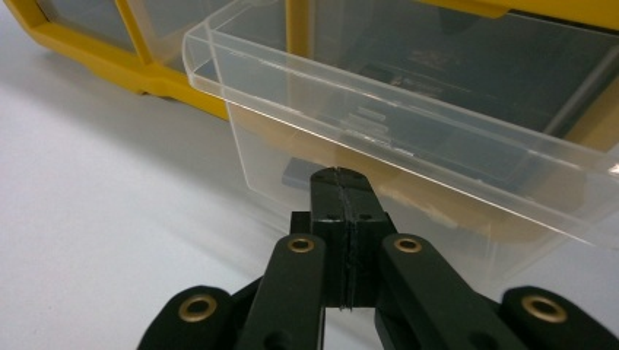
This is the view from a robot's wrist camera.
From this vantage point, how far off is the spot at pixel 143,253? Approx. 0.159 m.
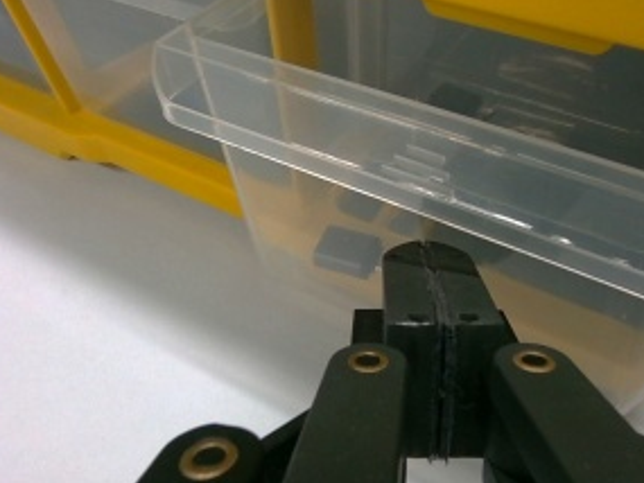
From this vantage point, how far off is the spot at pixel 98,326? Approx. 0.184 m.
